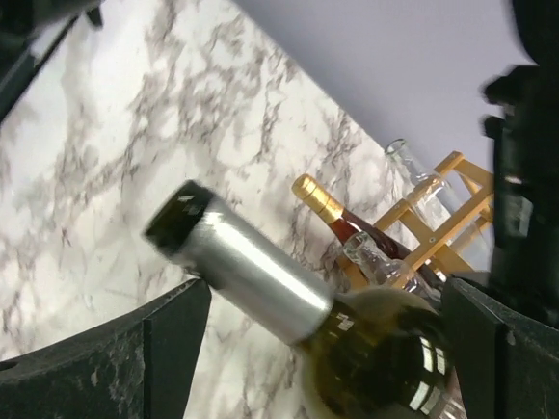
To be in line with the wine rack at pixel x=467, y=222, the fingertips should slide 15.1 centimetres right.
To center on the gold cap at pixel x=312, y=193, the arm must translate left.
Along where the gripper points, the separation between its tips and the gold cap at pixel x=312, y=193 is 26.6 centimetres.
